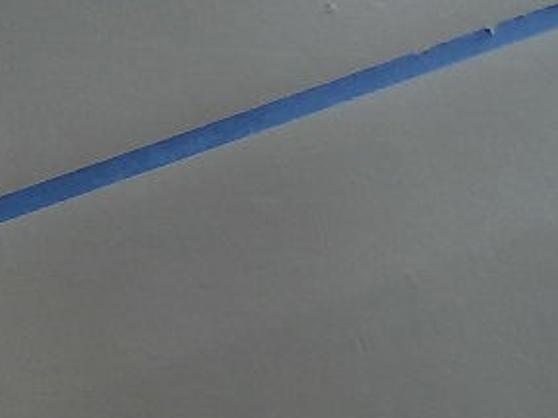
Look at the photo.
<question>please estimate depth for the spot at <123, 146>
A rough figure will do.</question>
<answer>approx. 36 cm</answer>
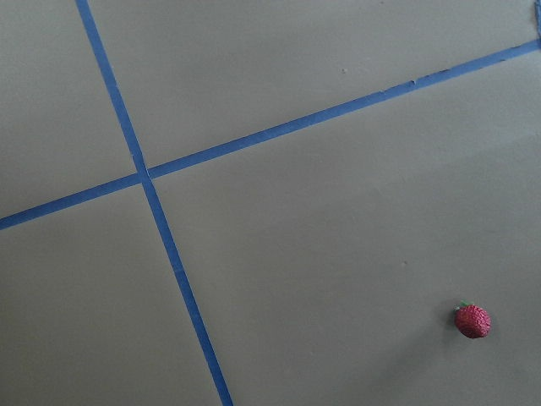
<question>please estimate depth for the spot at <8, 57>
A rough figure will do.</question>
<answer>approx. 35 cm</answer>
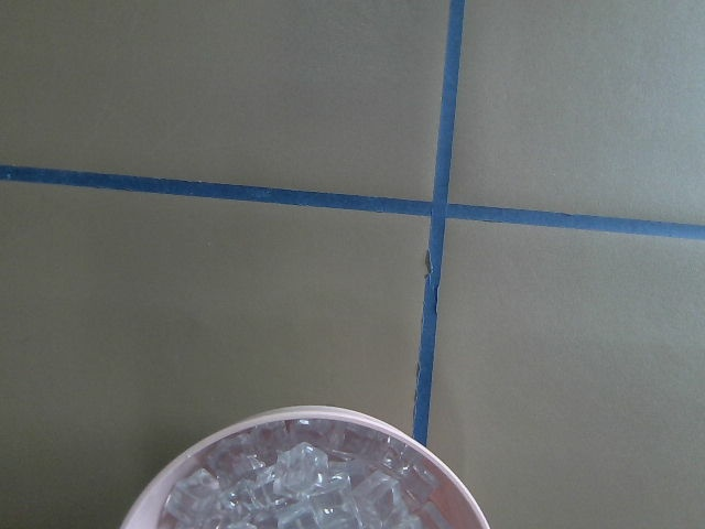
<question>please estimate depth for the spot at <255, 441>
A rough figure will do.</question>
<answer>approx. 30 cm</answer>
